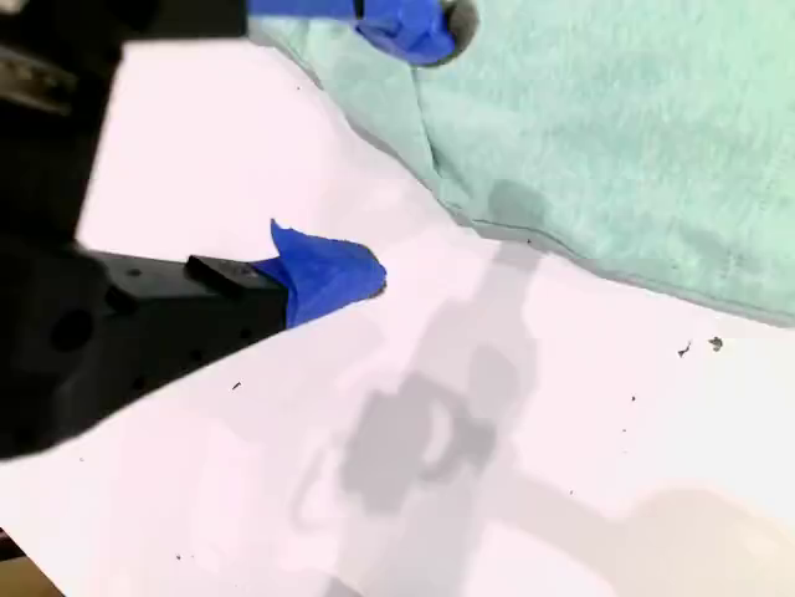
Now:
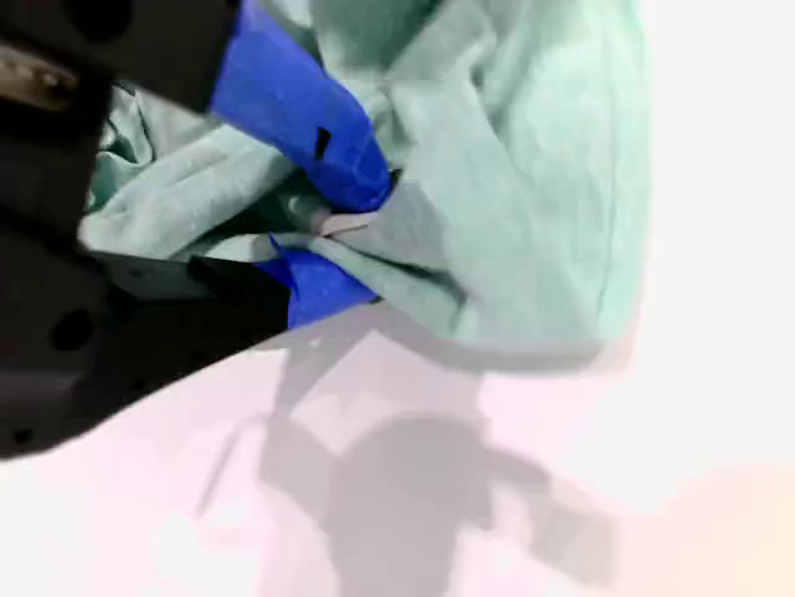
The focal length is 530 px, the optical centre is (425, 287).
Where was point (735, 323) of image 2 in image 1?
out of view
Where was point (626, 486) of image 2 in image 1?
out of view
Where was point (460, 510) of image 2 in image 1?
out of view
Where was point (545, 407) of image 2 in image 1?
out of view
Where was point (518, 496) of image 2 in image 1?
out of view
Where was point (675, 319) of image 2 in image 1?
out of view
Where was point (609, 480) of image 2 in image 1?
out of view
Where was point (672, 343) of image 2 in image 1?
out of view
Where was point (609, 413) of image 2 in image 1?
out of view
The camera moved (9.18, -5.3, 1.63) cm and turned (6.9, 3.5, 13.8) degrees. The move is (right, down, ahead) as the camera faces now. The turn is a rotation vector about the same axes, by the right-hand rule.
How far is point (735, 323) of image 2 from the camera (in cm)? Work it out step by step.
In image 1: out of view, so can't triangulate
Depth ≈ 10.5 cm
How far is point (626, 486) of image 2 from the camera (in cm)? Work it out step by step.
In image 1: out of view, so can't triangulate
Depth ≈ 10.7 cm
